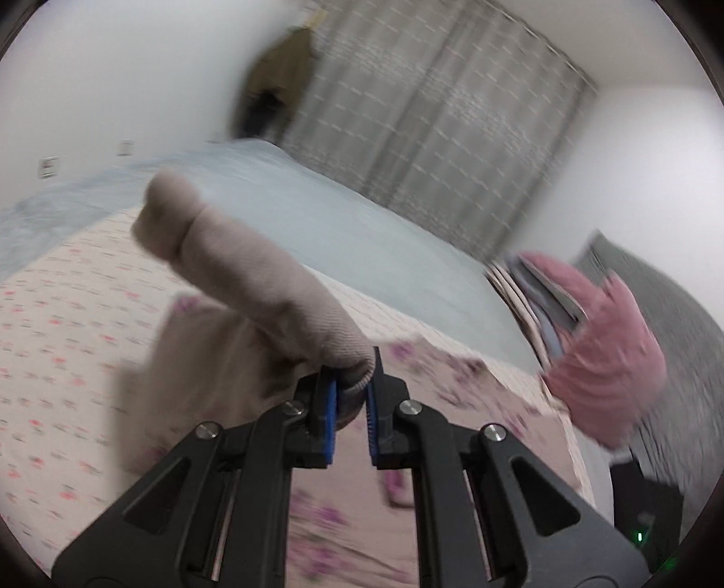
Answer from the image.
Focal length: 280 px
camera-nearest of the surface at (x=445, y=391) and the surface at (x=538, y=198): the surface at (x=445, y=391)
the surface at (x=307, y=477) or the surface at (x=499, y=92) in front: the surface at (x=307, y=477)
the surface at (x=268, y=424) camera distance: 68 millimeters
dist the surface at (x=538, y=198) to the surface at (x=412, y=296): 2214 millimeters
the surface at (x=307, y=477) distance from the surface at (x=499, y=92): 2609 millimeters
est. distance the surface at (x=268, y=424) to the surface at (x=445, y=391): 399 millimeters
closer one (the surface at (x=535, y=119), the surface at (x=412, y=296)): the surface at (x=412, y=296)
